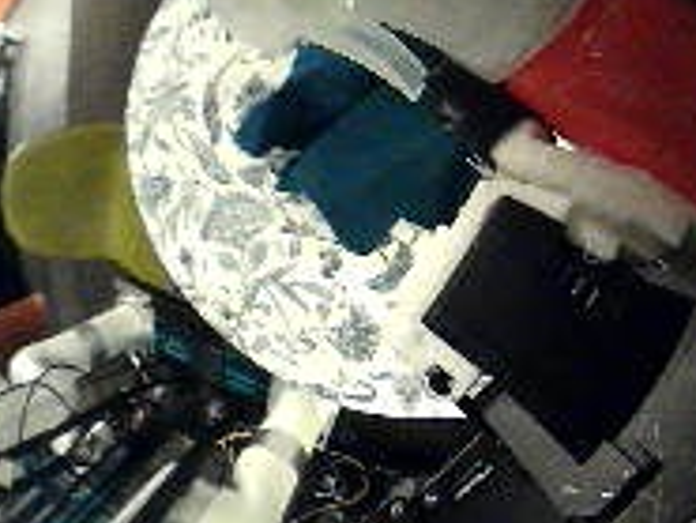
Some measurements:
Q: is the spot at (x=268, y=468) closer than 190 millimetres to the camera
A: no
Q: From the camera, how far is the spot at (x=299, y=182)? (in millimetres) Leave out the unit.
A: 283
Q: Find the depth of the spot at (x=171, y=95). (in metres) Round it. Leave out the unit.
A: 0.38
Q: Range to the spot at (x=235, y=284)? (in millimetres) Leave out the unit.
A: 419
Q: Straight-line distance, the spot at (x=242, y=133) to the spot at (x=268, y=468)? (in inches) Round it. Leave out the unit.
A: 17
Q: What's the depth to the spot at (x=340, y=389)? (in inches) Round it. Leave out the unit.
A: 16
